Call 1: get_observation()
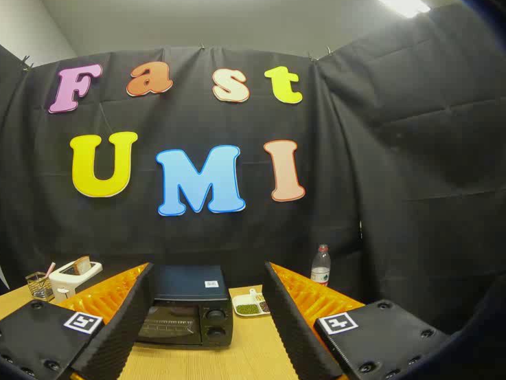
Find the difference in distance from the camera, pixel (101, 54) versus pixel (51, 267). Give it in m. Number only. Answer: 0.341
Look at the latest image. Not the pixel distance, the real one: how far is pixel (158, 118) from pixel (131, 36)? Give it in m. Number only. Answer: 1.731
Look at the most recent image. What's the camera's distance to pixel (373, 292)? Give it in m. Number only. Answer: 0.747
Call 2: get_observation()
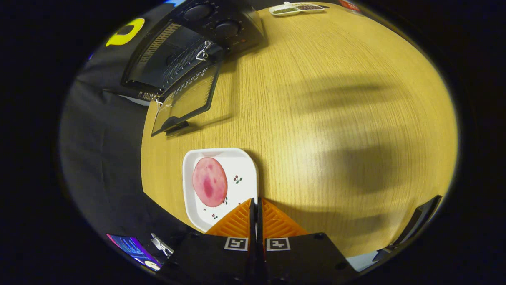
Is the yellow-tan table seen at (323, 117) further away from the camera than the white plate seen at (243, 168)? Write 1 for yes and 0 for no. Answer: 0
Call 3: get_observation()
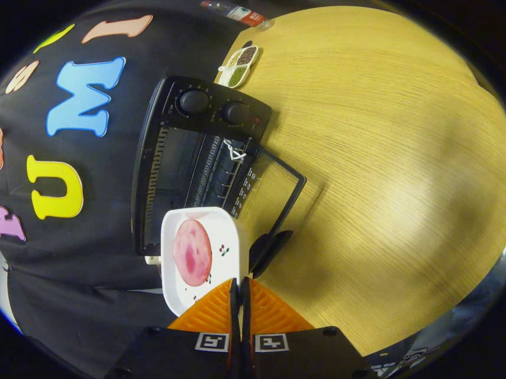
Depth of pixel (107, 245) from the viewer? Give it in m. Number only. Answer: 0.710
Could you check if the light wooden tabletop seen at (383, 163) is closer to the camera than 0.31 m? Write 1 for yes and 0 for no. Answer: 1
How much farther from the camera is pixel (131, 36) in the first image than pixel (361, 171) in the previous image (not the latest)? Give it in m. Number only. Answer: 1.408
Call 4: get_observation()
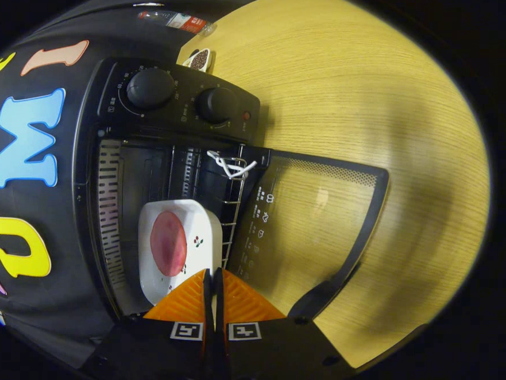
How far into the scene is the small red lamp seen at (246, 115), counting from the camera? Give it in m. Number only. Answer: 0.183
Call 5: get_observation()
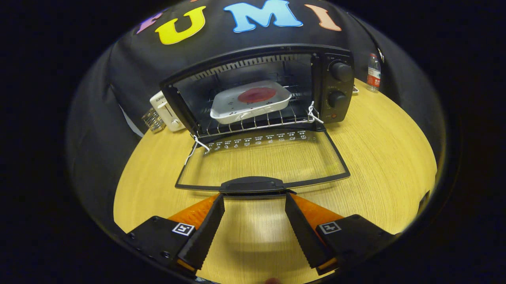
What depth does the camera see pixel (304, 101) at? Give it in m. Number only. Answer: 0.238
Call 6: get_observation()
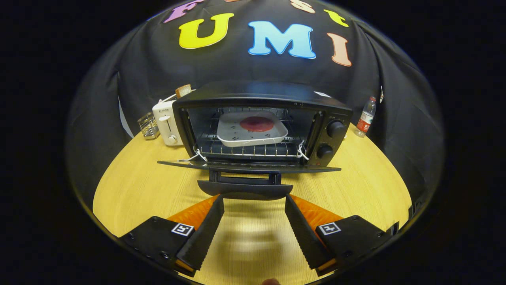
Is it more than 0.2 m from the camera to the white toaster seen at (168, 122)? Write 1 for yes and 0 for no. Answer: 1
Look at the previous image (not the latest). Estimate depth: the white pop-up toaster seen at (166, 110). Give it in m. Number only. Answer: 0.288
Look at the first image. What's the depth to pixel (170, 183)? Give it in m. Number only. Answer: 0.849
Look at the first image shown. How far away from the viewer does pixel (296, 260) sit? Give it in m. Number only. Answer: 0.960
